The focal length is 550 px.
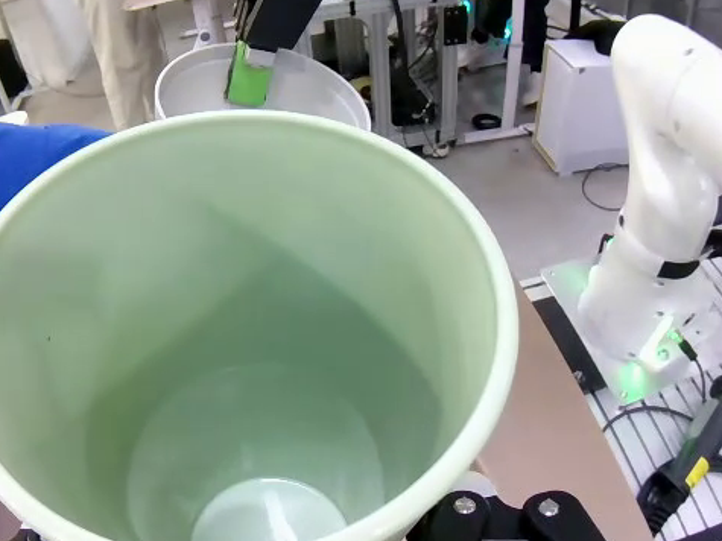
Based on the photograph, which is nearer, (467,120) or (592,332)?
(592,332)

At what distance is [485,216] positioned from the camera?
200.3cm

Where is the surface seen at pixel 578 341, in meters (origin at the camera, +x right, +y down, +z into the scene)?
(0.287, 0.093, 0.686)

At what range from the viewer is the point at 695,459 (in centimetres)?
51.8

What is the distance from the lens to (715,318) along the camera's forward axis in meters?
0.669

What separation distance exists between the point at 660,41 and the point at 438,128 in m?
1.784

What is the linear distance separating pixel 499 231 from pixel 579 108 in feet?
1.883

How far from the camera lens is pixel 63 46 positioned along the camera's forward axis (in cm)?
287.3

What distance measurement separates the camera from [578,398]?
1.564 feet

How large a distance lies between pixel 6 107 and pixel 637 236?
339.5 cm

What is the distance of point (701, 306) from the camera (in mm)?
633

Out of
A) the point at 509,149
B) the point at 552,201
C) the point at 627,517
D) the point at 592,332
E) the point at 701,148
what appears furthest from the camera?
the point at 509,149

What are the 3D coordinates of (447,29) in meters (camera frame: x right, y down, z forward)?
(0.327, -0.858, 1.843)

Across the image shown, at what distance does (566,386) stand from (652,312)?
20.2cm

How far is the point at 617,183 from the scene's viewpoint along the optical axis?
212.1 cm

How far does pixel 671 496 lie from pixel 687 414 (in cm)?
14.2

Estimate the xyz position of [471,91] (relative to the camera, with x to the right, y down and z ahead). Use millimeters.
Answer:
(561, -873, 2599)

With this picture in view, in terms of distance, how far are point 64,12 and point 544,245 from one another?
9.943 ft

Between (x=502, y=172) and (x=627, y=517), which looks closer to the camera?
(x=627, y=517)

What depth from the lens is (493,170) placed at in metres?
2.189

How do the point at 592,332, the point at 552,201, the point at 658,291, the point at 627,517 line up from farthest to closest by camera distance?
the point at 552,201 → the point at 592,332 → the point at 658,291 → the point at 627,517

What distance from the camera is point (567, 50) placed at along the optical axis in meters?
1.873

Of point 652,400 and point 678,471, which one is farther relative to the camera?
point 652,400
